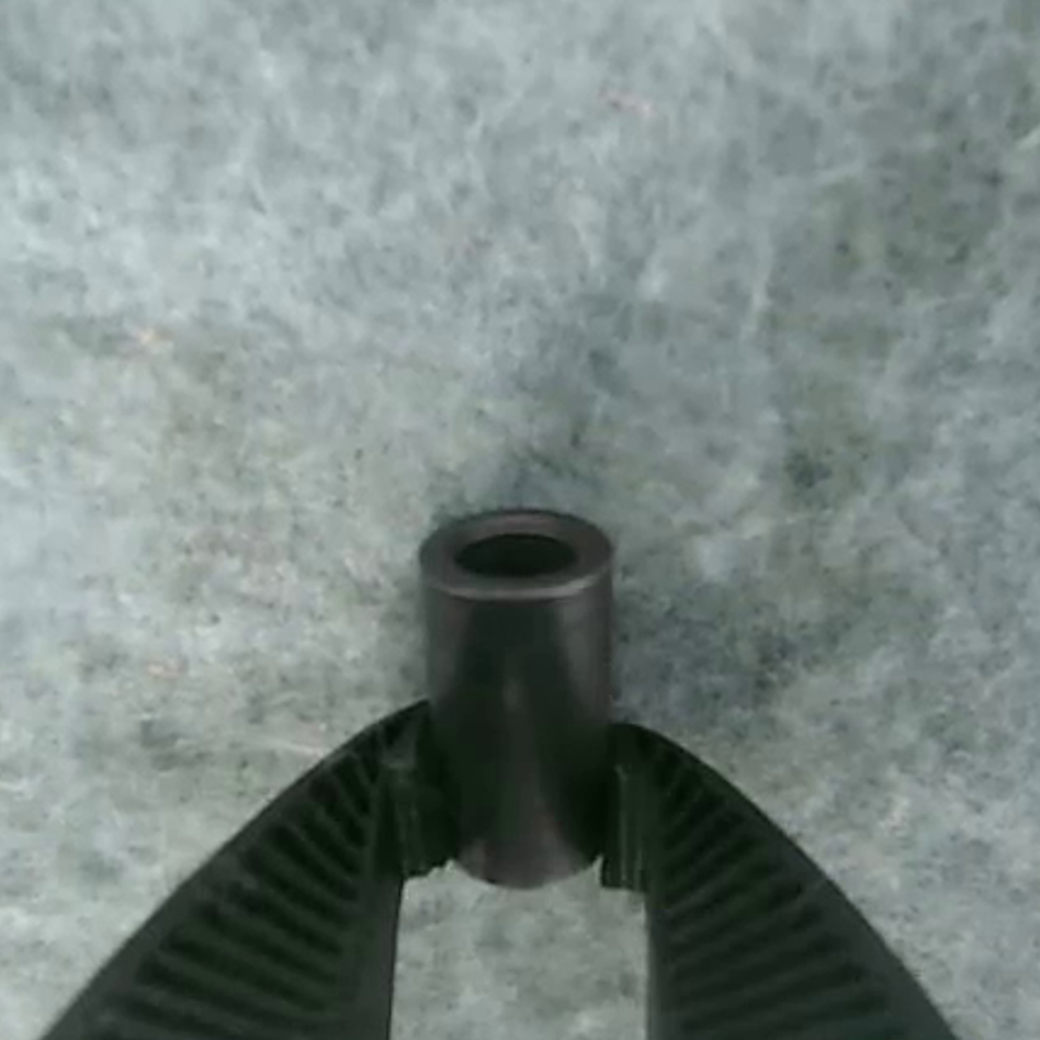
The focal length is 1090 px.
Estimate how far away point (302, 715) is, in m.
0.124
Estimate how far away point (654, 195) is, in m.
0.109
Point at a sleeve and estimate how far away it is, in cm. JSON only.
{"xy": [516, 667], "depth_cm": 10.3}
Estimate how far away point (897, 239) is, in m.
0.110
